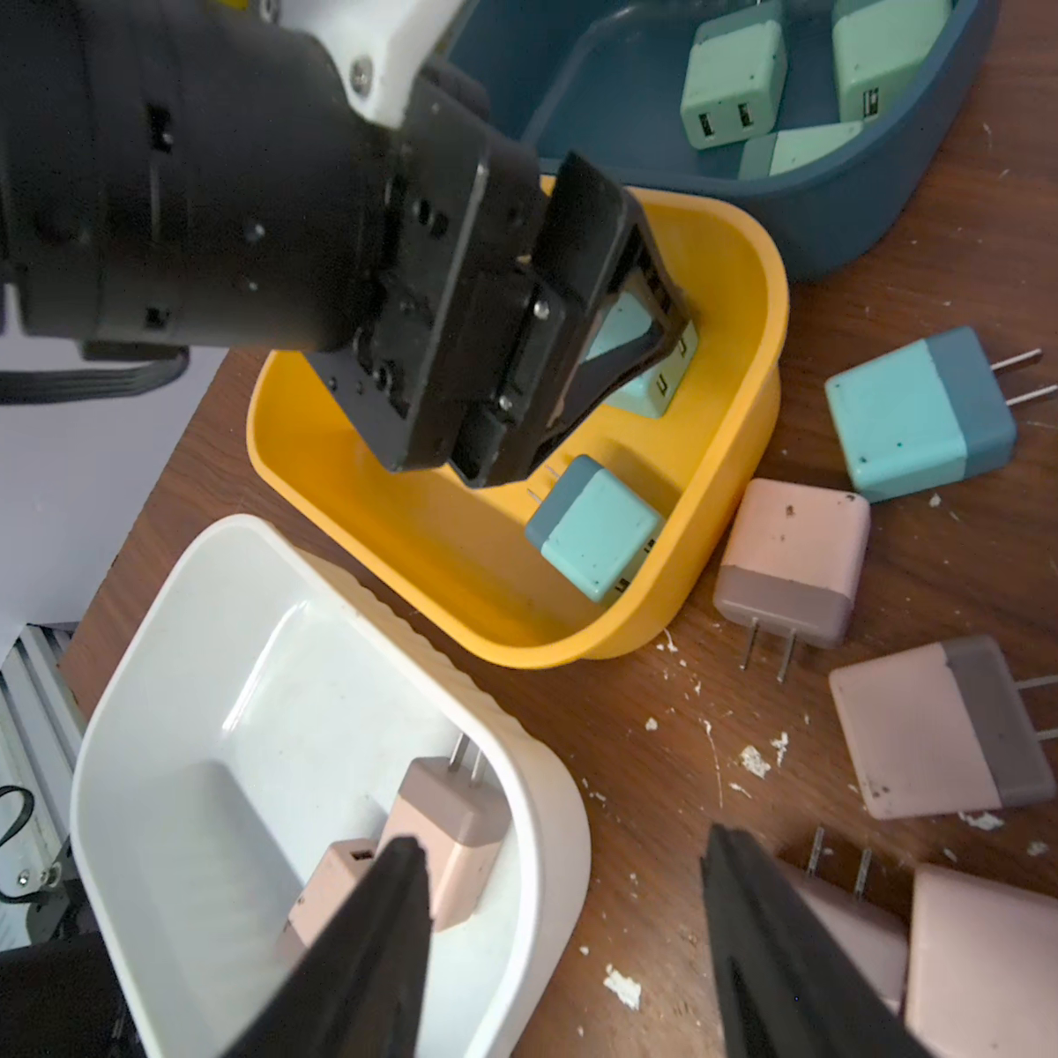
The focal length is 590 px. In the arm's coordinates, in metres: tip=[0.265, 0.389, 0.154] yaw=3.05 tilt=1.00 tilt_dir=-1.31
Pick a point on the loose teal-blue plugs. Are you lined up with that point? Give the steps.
Loose teal-blue plugs: at (918, 410)
Going straight down, the gripper lands at: (735, 853)
Offset right in the image ≈ 0.081 m
Offset up in the image ≈ 0.123 m
Image right, in the arm's axes = (cos(yaw), sin(yaw)) = (cos(3.05), sin(3.05)) = (-0.996, 0.091)
Image up, in the arm's axes = (-sin(yaw), cos(yaw)) = (-0.091, -0.996)
Move = offset right · image right + offset up · image up = 0.081 · (-0.996, 0.091) + 0.123 · (-0.091, -0.996) = (-0.092, -0.115) m
Goal = tip + move = (0.265, 0.389) + (-0.092, -0.115) = (0.173, 0.274) m
Distance to move = √((-0.092)² + (-0.115)²) = 0.147 m
Lined up (within 0.02 m)? 0.147 ≥ 0.02, so no
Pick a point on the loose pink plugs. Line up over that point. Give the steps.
Loose pink plugs: at (942, 723)
Going straight down, the gripper lands at: (735, 853)
Offset right in the image ≈ 0.066 m
Offset up in the image ≈ 0.032 m
Image right, in the arm's axes = (cos(yaw), sin(yaw)) = (cos(3.05), sin(3.05)) = (-0.996, 0.091)
Image up, in the arm's axes = (-sin(yaw), cos(yaw)) = (-0.091, -0.996)
Move = offset right · image right + offset up · image up = 0.066 · (-0.996, 0.091) + 0.032 · (-0.091, -0.996) = (-0.069, -0.026) m
Goal = tip + move = (0.265, 0.389) + (-0.069, -0.026) = (0.196, 0.363) m
Distance to move = √((-0.069)² + (-0.026)²) = 0.074 m
Lined up already (within 0.02 m)? 0.074 ≥ 0.02, so no
